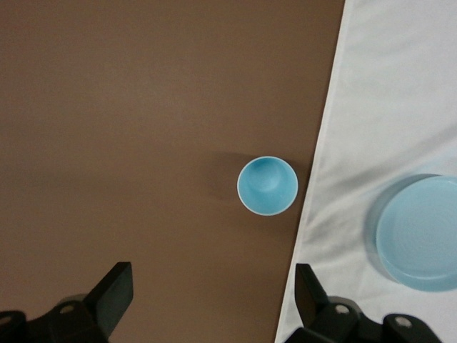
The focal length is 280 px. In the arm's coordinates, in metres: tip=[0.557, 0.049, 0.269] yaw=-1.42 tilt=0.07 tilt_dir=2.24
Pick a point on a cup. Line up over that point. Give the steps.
Cup: at (267, 185)
Spot straight below the gripper: (234, 191)
Offset right in the image ≈ 0.051 m
Offset up in the image ≈ 0.012 m
Image right, in the arm's axes = (cos(yaw), sin(yaw)) = (cos(-1.42), sin(-1.42)) = (0.150, -0.989)
Image up, in the arm's axes = (-sin(yaw), cos(yaw)) = (0.989, 0.150)
Move = offset right · image right + offset up · image up = 0.051 · (0.150, -0.989) + 0.012 · (0.989, 0.150) = (0.020, -0.049) m
Goal = tip + move = (0.557, 0.049) + (0.020, -0.049) = (0.577, 0.000) m
Distance to move = √(0.020² + (-0.049)²) = 0.053 m
Lined up before moving (within 0.02 m)? 0.053 ≥ 0.02, so no
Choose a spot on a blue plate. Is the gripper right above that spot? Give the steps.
Blue plate: at (416, 230)
Spot straight below the gripper: (234, 191)
Offset right in the image ≈ 0.286 m
Offset up in the image ≈ -0.065 m
Image right, in the arm's axes = (cos(yaw), sin(yaw)) = (cos(-1.42), sin(-1.42)) = (0.150, -0.989)
Image up, in the arm's axes = (-sin(yaw), cos(yaw)) = (0.989, 0.150)
Move = offset right · image right + offset up · image up = 0.286 · (0.150, -0.989) + (-0.065) · (0.989, 0.150) = (-0.021, -0.293) m
Goal = tip + move = (0.557, 0.049) + (-0.021, -0.293) = (0.536, -0.244) m
Distance to move = √((-0.021)² + (-0.293)²) = 0.294 m
Lined up (within 0.02 m)? 0.294 ≥ 0.02, so no
